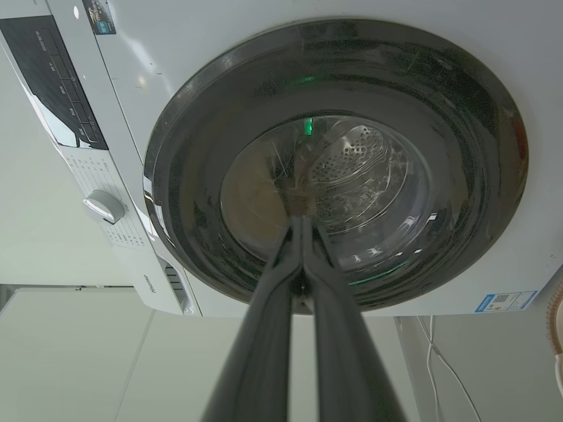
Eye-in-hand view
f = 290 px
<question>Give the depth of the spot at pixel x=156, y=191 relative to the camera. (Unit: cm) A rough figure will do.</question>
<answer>~38 centimetres.</answer>
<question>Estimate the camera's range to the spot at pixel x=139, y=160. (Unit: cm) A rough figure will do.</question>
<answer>~41 centimetres.</answer>
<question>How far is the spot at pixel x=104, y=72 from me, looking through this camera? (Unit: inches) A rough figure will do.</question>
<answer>~13 inches.</answer>
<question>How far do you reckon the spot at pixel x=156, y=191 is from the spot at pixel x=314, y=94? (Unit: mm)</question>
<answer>~230 millimetres.</answer>
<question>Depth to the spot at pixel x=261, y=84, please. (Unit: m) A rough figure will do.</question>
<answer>~0.29 metres.</answer>
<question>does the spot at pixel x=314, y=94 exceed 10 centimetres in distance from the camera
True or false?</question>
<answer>True.</answer>
